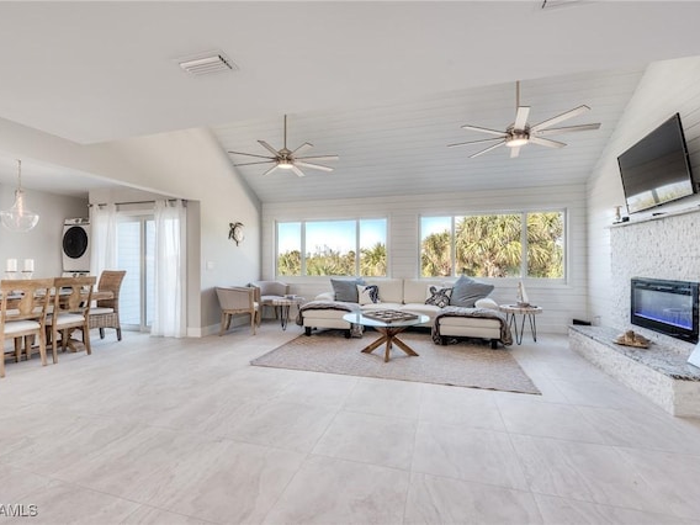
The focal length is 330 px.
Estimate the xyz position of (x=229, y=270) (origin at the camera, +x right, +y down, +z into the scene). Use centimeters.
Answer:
(-220, 15, 599)

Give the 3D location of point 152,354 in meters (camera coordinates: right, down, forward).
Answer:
(-2.57, 1.19, 4.25)

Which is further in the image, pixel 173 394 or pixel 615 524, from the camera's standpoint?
pixel 173 394

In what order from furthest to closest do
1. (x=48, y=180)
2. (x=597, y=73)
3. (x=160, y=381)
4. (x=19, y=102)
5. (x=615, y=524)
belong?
(x=48, y=180), (x=597, y=73), (x=160, y=381), (x=19, y=102), (x=615, y=524)

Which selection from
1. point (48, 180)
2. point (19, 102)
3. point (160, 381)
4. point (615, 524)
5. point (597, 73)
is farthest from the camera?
point (48, 180)

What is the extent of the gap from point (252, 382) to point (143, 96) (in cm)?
264

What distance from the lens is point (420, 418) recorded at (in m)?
2.51

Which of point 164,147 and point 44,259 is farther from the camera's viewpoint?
point 44,259

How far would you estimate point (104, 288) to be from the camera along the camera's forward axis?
5103mm

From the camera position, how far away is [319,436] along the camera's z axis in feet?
7.31

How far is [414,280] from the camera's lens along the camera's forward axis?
643 centimetres

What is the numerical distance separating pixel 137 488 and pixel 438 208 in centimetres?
580

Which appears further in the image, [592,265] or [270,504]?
[592,265]

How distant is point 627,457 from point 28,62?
4417 mm

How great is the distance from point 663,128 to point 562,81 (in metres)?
1.30

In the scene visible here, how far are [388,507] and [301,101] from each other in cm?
277

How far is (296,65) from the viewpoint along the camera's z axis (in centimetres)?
214

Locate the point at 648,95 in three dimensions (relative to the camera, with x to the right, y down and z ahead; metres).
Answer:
(3.46, -1.94, 3.86)

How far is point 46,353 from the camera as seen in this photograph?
413cm

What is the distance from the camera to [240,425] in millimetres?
2377

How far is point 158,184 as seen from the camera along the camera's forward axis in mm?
4515

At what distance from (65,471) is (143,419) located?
0.63 meters

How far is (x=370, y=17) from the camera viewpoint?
169 cm
